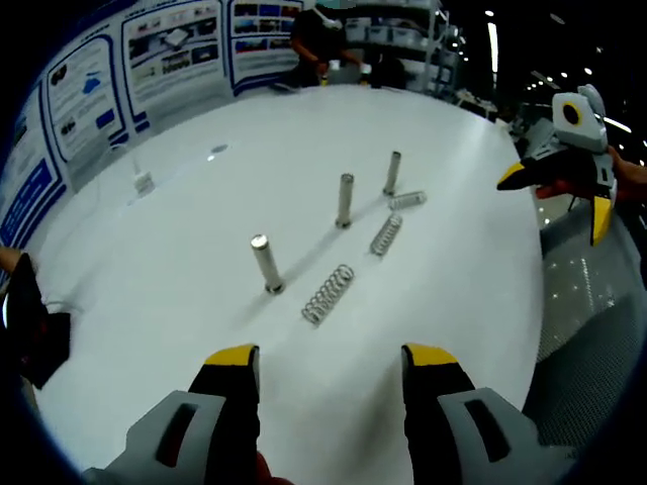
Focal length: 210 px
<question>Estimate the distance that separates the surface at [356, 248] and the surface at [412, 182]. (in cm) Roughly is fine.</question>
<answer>Close to 16 cm.</answer>
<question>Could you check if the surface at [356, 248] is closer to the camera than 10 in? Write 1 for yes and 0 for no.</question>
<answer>1</answer>
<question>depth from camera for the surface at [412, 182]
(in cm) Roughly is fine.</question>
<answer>Depth: 29 cm.</answer>
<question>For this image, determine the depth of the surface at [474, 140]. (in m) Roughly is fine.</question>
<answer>Roughly 0.50 m from the viewpoint.</answer>
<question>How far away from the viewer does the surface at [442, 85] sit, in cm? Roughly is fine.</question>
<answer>It's roughly 246 cm from the lens.</answer>
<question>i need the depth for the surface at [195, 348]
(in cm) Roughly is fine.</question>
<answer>I'd say 13 cm.</answer>
